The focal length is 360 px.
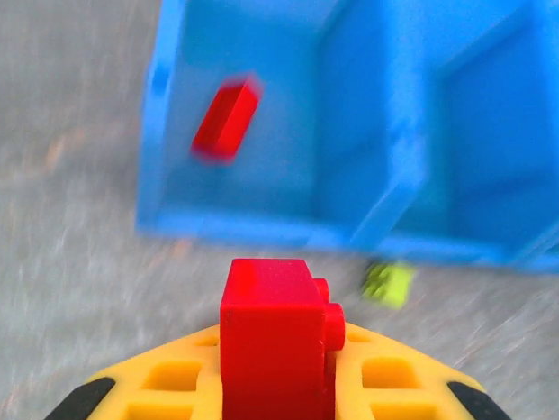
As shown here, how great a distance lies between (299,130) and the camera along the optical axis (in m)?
0.323

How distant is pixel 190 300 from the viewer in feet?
0.867

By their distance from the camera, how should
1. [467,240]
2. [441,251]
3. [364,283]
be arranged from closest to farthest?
[441,251] < [364,283] < [467,240]

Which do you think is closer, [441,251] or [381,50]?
[381,50]

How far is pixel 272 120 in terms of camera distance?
0.315m

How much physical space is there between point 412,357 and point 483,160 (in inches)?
12.49

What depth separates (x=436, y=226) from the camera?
353 millimetres

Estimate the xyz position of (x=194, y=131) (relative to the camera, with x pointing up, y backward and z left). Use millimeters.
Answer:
(65, -289, 69)

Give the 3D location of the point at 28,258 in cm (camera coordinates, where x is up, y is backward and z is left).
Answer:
(-3.3, -23.5, 17.0)

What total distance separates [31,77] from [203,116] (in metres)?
0.129

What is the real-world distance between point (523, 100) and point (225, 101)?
253mm

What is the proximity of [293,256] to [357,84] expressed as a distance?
14.5 cm

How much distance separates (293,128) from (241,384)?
28.0 cm

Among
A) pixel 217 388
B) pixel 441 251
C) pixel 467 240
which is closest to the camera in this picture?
pixel 217 388

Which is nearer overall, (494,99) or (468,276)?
(494,99)

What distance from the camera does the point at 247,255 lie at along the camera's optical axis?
28.6cm

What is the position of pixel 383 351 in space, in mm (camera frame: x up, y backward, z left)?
(-30, -74, -22)

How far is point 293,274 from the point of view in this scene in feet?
0.258

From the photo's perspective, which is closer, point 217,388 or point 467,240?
point 217,388

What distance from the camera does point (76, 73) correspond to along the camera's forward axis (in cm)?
26.9

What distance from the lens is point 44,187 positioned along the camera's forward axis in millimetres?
247

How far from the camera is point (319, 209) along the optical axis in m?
0.301

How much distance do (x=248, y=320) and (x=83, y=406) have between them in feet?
0.096
